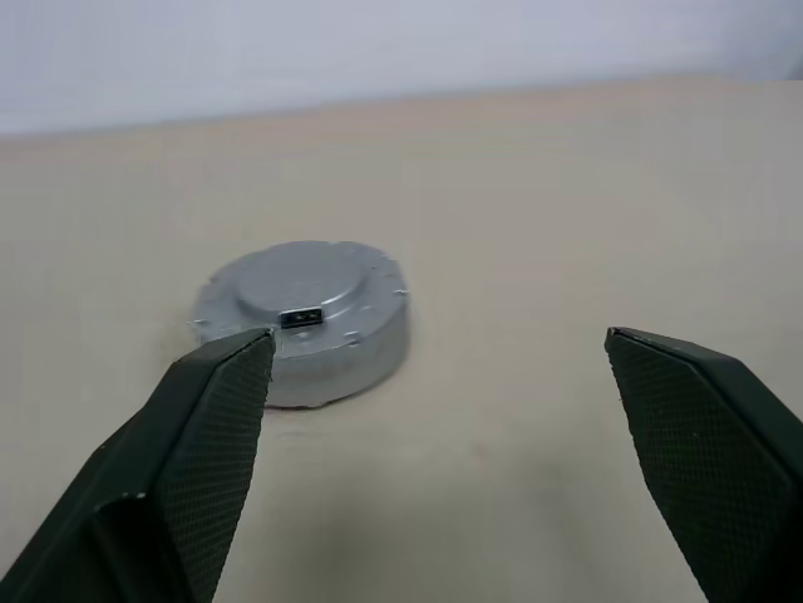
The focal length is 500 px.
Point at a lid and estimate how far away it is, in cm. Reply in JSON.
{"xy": [300, 282], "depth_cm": 19.7}
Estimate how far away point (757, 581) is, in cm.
6.0
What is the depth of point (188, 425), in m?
0.06
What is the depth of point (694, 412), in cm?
7.2
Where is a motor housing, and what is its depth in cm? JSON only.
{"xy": [338, 363], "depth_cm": 18.0}
